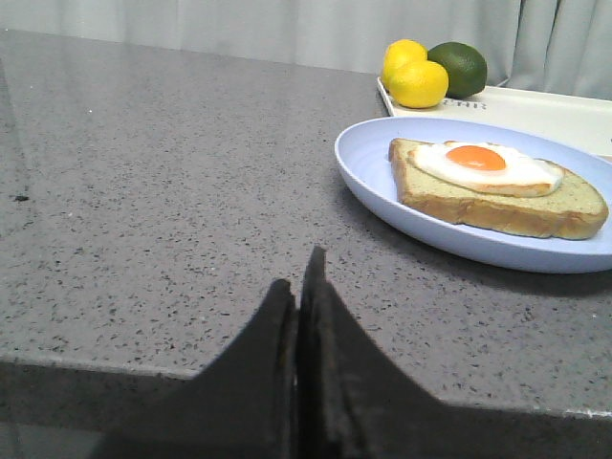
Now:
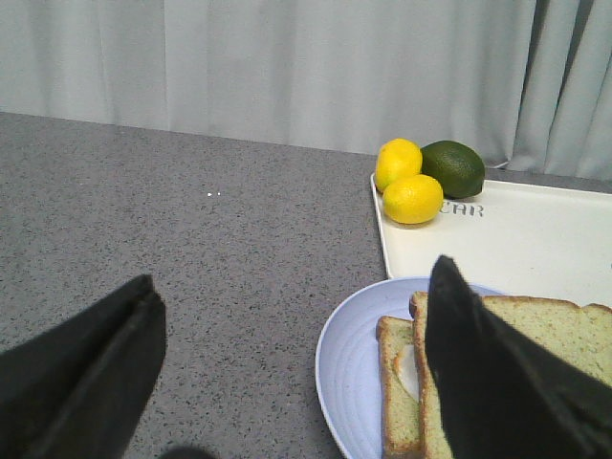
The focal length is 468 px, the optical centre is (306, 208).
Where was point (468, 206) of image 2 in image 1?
[471, 103]
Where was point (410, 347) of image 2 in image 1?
[424, 146]
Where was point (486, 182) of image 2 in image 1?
[488, 87]
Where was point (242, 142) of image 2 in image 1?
[250, 61]
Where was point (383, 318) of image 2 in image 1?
[396, 139]
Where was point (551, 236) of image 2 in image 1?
[552, 123]
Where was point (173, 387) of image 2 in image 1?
[199, 177]
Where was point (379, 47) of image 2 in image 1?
out of view
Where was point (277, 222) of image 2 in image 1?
[289, 102]
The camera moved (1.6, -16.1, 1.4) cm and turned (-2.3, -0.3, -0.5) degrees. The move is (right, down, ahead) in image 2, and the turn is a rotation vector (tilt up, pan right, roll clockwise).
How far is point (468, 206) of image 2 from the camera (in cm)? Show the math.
Same point in image 1: (471, 103)
Lens distortion: small
Without the rotation = (471, 103) rotated by (2.3, 0.3, 0.5) degrees = (476, 84)
Parallax in y = 84 - 206 = -122 px
Pixels from centre = 84 - 208 = -124 px
Depth = (focal length * move down - pixels from centre * move ahead) / parallax = (468 * (-16.1) - (-124) * 1.4) / (-122) = (-7534.8 - (-173.6)) / (-122) = -7361.2 / (-122) = 60.3 cm
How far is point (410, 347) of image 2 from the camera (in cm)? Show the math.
Same point in image 1: (424, 146)
Lens distortion: small
Without the rotation = (424, 146) rotated by (2.3, 0.3, 0.5) degrees = (428, 128)
Parallax in y = 128 - 347 = -219 px
Pixels from centre = 128 - 208 = -80 px
Depth = (focal length * move down - pixels from centre * move ahead) / parallax = (468 * (-16.1) - (-80) * 1.4) / (-219) = (-7534.8 - (-112)) / (-219) = -7422.8 / (-219) = 33.9 cm
